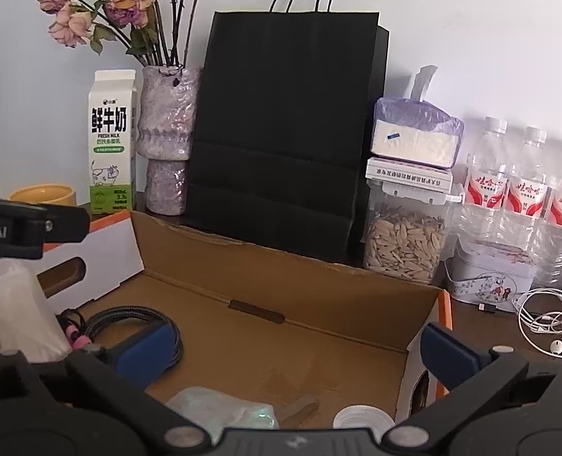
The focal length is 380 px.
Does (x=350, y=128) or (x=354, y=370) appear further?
(x=350, y=128)

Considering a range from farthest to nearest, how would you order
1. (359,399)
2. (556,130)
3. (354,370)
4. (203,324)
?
(556,130) → (203,324) → (354,370) → (359,399)

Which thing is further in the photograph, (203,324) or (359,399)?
(203,324)

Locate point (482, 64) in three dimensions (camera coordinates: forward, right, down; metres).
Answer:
(0.452, 0.284, -0.235)

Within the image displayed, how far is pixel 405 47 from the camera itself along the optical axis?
1.608 ft

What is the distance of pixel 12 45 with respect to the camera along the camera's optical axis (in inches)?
33.65

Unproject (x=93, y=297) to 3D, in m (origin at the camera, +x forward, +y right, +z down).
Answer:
(0.338, -0.184, 0.067)

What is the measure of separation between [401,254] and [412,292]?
16.6 cm

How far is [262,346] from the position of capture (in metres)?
0.31

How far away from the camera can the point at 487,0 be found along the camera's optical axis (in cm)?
41.9

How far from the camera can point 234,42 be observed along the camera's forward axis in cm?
49.1

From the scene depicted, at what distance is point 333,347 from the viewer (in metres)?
0.32

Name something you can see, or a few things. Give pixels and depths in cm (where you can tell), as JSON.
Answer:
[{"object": "earphones", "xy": [554, 327], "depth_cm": 35.6}, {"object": "clear packet", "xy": [221, 409]}, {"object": "open cardboard box", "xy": [298, 270], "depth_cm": 33.3}]

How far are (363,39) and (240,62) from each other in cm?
17.6

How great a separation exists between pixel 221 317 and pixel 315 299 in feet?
0.29

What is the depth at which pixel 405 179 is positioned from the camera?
0.40 m

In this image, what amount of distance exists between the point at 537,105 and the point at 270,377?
498mm

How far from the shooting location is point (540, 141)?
423mm
